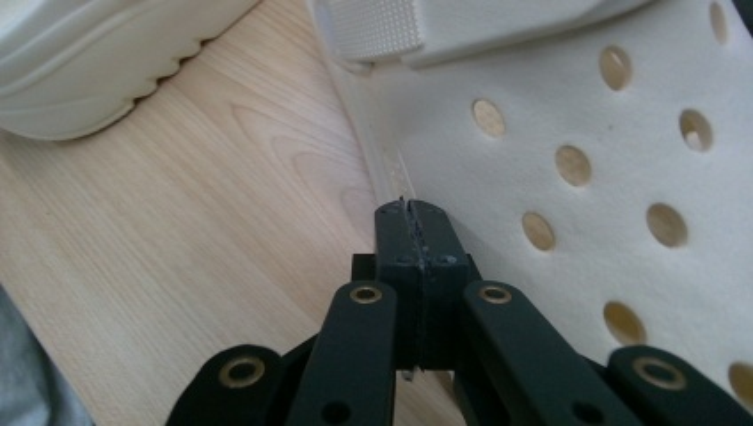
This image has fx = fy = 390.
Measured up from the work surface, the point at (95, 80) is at 2.4 cm.
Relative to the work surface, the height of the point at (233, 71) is 0.0 cm.
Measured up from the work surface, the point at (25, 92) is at 3.5 cm.
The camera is 14.5 cm above the work surface.
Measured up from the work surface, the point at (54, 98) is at 2.7 cm.
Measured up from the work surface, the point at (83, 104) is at 1.8 cm.
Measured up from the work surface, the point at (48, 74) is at 3.6 cm.
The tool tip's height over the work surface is 3.9 cm.
